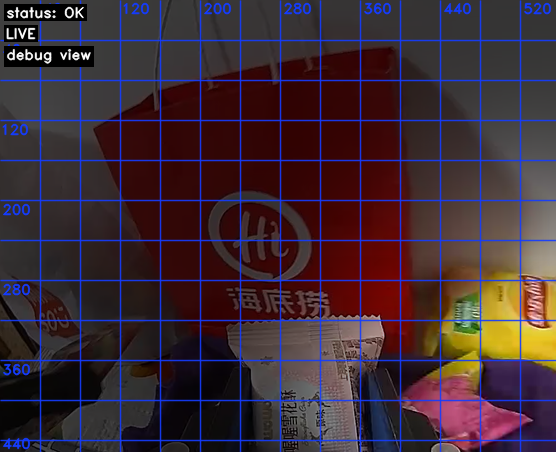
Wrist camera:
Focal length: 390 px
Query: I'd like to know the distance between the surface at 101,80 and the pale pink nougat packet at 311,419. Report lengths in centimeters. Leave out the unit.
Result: 39.6
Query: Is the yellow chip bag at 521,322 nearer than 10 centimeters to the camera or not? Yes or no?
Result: no
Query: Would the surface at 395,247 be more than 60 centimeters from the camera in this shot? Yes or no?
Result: no
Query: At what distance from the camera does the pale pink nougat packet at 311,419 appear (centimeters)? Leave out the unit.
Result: 9.3
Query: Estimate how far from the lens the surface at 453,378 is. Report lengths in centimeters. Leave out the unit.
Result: 26.2
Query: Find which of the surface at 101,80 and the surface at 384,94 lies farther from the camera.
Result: surface at 101,80
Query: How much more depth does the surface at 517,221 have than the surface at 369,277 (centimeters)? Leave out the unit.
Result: 4.7
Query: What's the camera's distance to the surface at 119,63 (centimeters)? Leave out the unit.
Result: 34.7
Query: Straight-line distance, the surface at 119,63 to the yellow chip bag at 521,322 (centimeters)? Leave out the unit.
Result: 46.4
